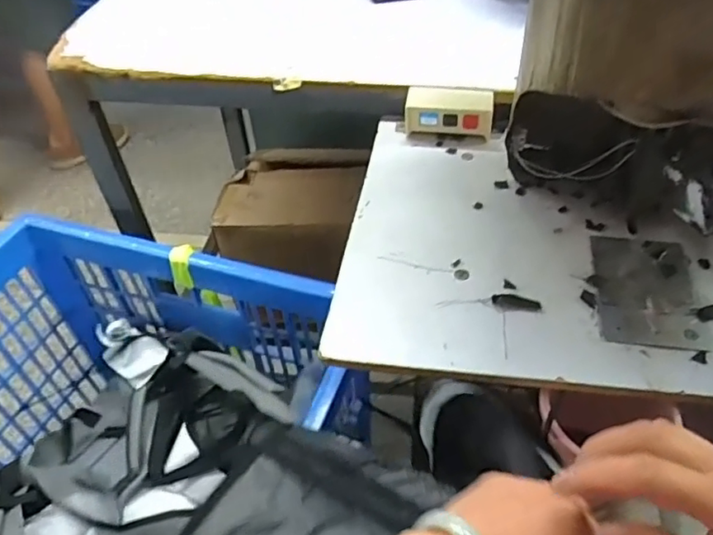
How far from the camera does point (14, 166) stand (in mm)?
1838

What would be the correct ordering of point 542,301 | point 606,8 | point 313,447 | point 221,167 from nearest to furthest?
1. point 606,8
2. point 542,301
3. point 313,447
4. point 221,167

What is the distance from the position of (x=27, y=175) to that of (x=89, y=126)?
1.099 m

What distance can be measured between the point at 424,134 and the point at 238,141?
825 mm

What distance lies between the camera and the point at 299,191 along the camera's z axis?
124.5 cm

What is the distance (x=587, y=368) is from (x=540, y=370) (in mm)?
43

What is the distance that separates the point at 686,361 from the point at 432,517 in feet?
0.966

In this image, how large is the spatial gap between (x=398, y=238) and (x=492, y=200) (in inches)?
4.77

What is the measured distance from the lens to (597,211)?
2.067 ft

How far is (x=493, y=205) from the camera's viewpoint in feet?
2.109

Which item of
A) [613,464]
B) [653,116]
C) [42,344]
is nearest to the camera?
[613,464]

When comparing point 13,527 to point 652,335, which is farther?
point 13,527

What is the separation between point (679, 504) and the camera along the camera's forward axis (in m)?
0.257

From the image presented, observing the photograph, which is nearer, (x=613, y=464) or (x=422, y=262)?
(x=613, y=464)

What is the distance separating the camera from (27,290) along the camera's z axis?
1.008 metres

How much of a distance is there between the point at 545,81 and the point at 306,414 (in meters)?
0.472

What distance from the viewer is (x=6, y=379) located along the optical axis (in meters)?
1.012

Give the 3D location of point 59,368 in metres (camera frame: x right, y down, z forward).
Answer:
(-0.545, 0.186, 1.115)

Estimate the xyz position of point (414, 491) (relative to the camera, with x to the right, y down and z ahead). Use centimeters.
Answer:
(5.1, 19.6, 50.6)

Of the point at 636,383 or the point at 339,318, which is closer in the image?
the point at 636,383

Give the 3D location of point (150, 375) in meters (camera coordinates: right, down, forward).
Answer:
(-0.341, 0.179, 0.995)

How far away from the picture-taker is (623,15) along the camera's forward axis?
34.6cm

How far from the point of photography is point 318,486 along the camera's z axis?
577mm
